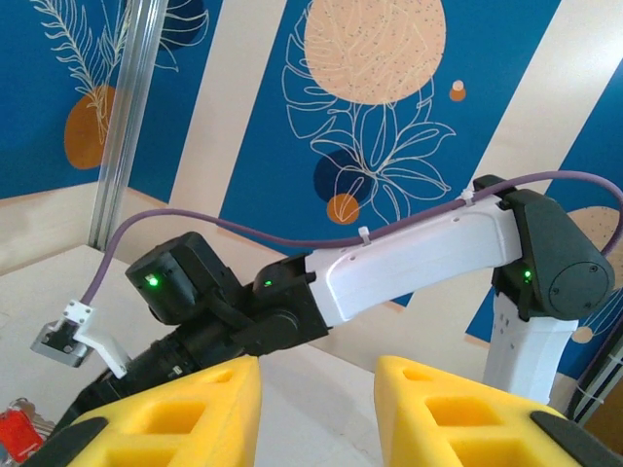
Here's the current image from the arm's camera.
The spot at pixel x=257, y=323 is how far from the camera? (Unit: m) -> 0.310
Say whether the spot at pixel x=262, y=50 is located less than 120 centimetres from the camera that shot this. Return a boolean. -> True
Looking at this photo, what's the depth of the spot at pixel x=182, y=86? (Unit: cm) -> 72.9
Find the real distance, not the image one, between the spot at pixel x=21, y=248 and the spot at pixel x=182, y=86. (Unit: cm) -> 40.4
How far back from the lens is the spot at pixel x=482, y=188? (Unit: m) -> 0.350
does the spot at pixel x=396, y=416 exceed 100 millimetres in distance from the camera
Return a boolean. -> False
